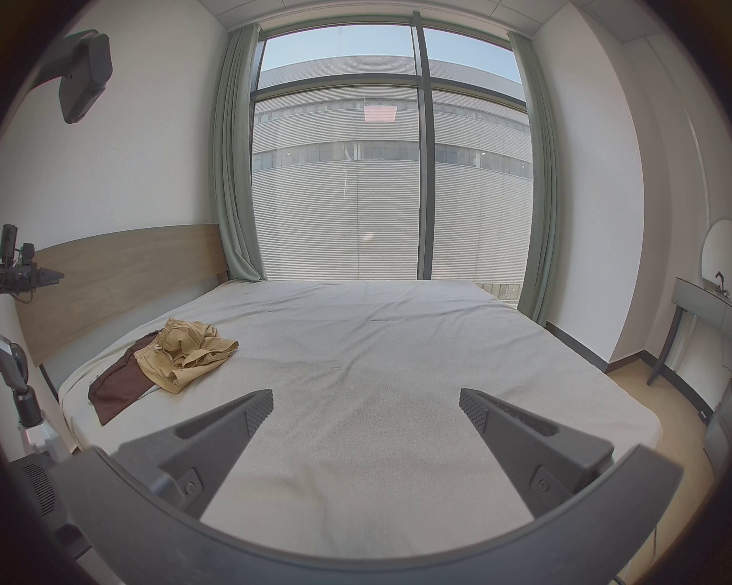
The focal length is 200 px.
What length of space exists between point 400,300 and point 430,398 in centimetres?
65.2

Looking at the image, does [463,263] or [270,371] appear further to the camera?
[463,263]

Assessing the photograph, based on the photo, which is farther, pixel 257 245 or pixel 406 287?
pixel 257 245

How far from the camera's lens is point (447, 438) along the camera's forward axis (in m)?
0.307

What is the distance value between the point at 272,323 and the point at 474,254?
1484mm

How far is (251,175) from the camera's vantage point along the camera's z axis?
1282 mm

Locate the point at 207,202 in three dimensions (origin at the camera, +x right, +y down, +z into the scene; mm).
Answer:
(-1241, -711, 1218)

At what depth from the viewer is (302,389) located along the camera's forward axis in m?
0.445

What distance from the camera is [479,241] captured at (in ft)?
4.600

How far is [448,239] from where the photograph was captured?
4.641ft

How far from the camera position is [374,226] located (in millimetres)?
1496

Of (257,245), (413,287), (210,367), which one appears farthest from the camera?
(257,245)

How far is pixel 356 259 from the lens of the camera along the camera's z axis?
5.152 feet

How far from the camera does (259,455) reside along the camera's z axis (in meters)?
0.271

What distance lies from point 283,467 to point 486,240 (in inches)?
68.70

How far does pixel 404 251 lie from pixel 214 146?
1749 mm

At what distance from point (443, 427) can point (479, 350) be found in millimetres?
337

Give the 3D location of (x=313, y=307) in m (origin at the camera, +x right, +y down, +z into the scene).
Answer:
(-0.249, 0.073, 0.941)

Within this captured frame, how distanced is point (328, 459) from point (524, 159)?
2.152 meters

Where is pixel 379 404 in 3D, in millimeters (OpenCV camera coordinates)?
(33, 247, 402)

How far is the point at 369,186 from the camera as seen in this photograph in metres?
1.405

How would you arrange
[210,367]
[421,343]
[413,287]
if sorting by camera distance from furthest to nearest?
1. [413,287]
2. [421,343]
3. [210,367]
